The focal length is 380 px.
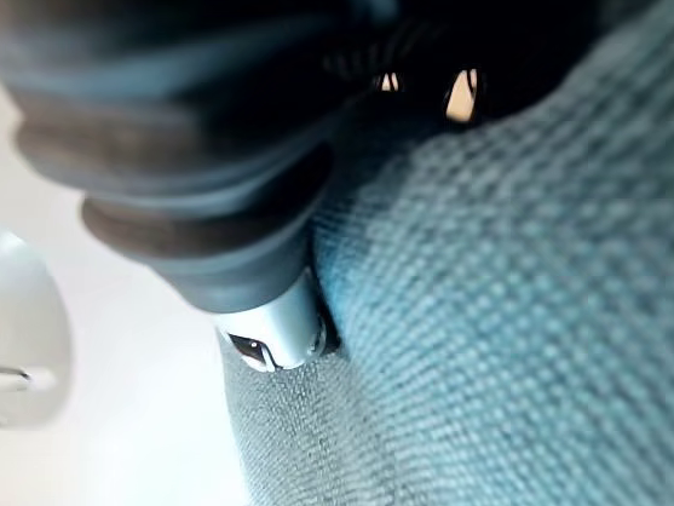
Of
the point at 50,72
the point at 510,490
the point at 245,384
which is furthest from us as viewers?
the point at 245,384

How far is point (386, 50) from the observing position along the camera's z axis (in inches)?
2.54

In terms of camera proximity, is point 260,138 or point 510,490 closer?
point 260,138

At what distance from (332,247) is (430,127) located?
0.032 metres

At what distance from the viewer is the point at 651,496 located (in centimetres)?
5.7

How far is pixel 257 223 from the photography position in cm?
6.4

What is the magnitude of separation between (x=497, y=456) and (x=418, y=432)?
0.020 meters

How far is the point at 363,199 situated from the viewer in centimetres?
7.7

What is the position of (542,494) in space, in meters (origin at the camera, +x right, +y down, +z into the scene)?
(0.040, 0.046, 0.070)

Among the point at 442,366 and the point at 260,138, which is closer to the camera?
the point at 260,138

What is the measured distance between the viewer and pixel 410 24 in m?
0.062

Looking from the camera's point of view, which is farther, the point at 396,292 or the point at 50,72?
the point at 396,292

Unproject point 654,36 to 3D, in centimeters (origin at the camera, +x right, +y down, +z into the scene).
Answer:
(4.2, -2.8, 5.1)

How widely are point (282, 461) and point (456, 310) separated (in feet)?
0.289

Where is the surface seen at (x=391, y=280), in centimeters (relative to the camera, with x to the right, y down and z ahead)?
(1.2, 0.6, 7.9)

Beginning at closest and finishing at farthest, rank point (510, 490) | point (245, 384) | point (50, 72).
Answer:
point (50, 72)
point (510, 490)
point (245, 384)

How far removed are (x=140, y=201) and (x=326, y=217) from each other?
1.40 inches

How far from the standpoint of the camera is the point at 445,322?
0.080 m

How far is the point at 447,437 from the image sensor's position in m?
0.087

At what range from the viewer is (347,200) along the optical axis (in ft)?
0.259

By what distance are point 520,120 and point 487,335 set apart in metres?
0.041

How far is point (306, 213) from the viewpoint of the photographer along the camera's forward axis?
70mm

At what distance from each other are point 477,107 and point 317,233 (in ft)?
0.130
